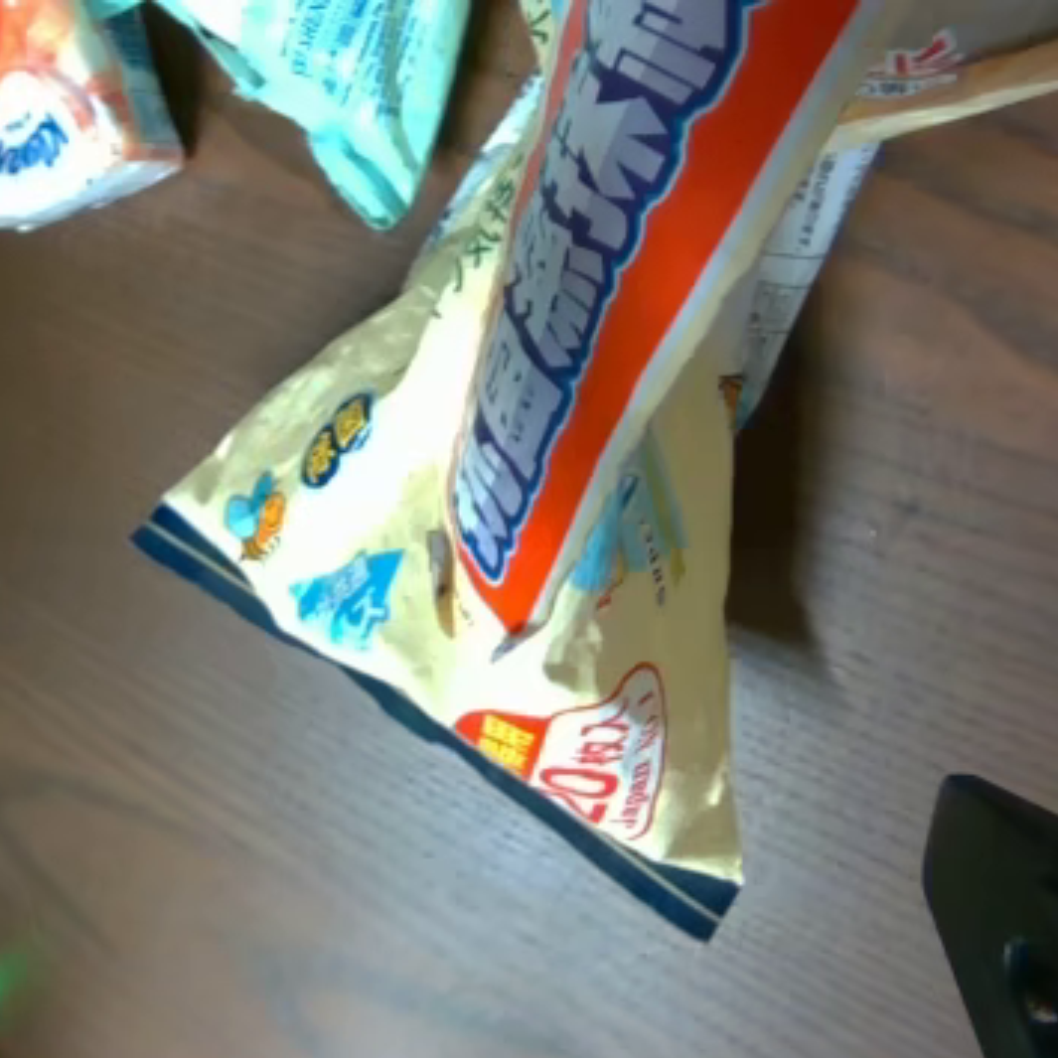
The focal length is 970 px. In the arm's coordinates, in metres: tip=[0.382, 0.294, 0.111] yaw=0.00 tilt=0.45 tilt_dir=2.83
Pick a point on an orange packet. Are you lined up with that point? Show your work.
Orange packet: at (40, 93)
Going straight down, the gripper lands at: (526, 714)
Offset right in the image ≈ -0.121 m
Offset up in the image ≈ 0.089 m
Image right, in the arm's axes = (cos(yaw), sin(yaw)) = (cos(0.00), sin(0.00)) = (1.000, 0.000)
Image up, in the arm's axes = (-sin(yaw), cos(yaw)) = (0.000, 1.000)
Move = offset right × image right + offset up × image up = -0.121 × (1.000, 0.000) + 0.089 × (0.000, 1.000) = (-0.121, 0.089) m
New position = tip + move = (0.382, 0.294) + (-0.121, 0.089) = (0.261, 0.383) m
Length of the move = √((-0.121)² + 0.089²) = 0.150 m
Lined up (within 0.02 m)? 0.150 ≥ 0.02, so no
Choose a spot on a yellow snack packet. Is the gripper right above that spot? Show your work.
Yellow snack packet: at (451, 517)
Going straight down, the gripper lands at: (526, 714)
Offset right in the image ≈ -0.016 m
Offset up in the image ≈ 0.023 m
Image right, in the arm's axes = (cos(yaw), sin(yaw)) = (cos(0.00), sin(0.00)) = (1.000, 0.000)
Image up, in the arm's axes = (-sin(yaw), cos(yaw)) = (0.000, 1.000)
Move = offset right × image right + offset up × image up = -0.016 × (1.000, 0.000) + 0.023 × (0.000, 1.000) = (-0.016, 0.023) m
New position = tip + move = (0.382, 0.294) + (-0.016, 0.023) = (0.366, 0.317) m
Length of the move = √((-0.016)² + 0.023²) = 0.028 m
Lined up (within 0.02 m)? 0.028 ≥ 0.02, so no
